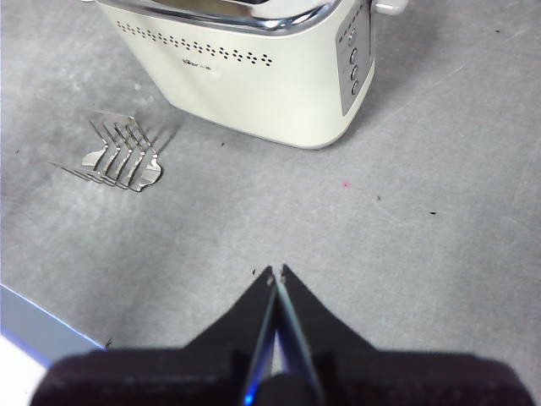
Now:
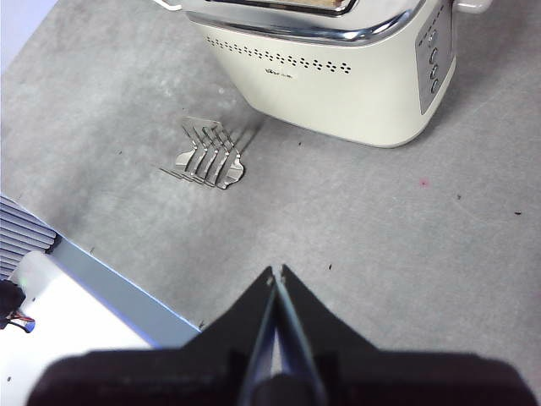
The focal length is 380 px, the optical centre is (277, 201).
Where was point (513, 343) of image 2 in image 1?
[432, 341]
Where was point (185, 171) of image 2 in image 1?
[93, 172]
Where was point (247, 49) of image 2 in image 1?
[161, 36]
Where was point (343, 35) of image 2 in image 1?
[263, 23]
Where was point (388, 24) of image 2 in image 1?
[308, 15]
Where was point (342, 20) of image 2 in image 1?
[263, 8]
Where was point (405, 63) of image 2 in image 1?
[326, 59]
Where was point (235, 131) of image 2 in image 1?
[152, 130]
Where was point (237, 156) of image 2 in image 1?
[154, 157]
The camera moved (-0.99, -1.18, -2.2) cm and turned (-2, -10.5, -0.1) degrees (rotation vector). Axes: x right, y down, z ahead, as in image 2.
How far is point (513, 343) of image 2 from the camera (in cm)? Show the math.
Match in image 1: (432, 341)
Lens distortion: small
Without the rotation = (432, 341) rotated by (2, 10.5, 0.1) degrees = (518, 339)
Shift in x = 518 - 513 = 5 px, too small to triangulate
Estimated depth ≈ 32.5 cm
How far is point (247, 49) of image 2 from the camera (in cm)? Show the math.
Match in image 1: (161, 36)
Lens distortion: small
Without the rotation = (161, 36) rotated by (2, 10.5, 0.1) degrees = (233, 26)
Shift in y = 26 - 49 = -23 px
Pixels from centre = 26 - 201 = -175 px
Depth = (focal length · move down - pixels from centre · move ahead) / shift = (380 · (-1.18) - (-175) · (-2.2)) / (-23) = (-448.4 - 385) / (-23) = -833.4 / (-23) = 36.2 cm
